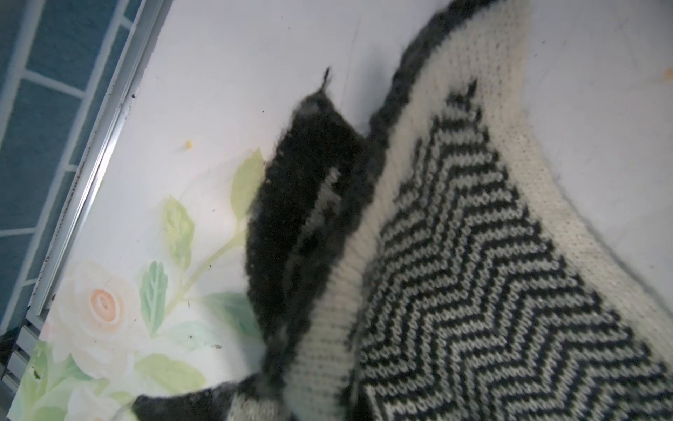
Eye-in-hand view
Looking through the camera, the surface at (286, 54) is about 124 millimetres away.
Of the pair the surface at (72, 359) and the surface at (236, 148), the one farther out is the surface at (72, 359).
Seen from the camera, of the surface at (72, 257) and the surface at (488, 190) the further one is the surface at (72, 257).
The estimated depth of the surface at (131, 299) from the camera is 161 millimetres.
